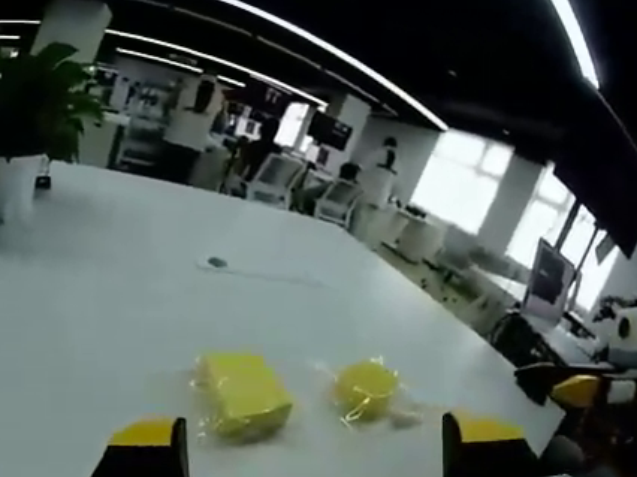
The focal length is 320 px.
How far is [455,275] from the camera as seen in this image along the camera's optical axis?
14.542 ft

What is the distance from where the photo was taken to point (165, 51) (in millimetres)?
5129

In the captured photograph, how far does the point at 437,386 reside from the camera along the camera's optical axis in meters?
0.479

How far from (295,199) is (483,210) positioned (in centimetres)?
332.3

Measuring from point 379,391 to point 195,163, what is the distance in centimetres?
295.6

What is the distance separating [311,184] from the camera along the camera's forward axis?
3.916m

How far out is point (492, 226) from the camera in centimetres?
480.5

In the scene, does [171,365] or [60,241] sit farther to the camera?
[60,241]

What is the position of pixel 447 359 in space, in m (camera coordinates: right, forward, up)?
(0.275, 0.595, -0.250)

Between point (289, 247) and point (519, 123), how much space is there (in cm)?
449.3

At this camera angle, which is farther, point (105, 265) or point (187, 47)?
point (187, 47)

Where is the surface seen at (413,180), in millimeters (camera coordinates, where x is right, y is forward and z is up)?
(1886, 6086, 1190)

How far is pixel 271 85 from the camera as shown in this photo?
3376 mm

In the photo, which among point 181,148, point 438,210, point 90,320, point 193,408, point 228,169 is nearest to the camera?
point 193,408

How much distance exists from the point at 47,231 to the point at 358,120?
7202mm

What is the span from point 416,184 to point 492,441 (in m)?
6.349

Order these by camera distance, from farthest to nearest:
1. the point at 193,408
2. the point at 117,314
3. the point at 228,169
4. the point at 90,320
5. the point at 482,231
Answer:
the point at 482,231
the point at 228,169
the point at 117,314
the point at 90,320
the point at 193,408

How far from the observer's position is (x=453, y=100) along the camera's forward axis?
450.7 cm

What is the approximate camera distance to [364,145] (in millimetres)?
7117

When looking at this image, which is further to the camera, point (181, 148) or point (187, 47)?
point (187, 47)

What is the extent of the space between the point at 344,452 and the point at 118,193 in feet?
2.682

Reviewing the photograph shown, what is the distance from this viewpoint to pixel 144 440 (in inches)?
2.70

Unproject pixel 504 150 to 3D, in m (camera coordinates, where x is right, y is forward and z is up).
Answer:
(3.289, 4.805, 1.652)
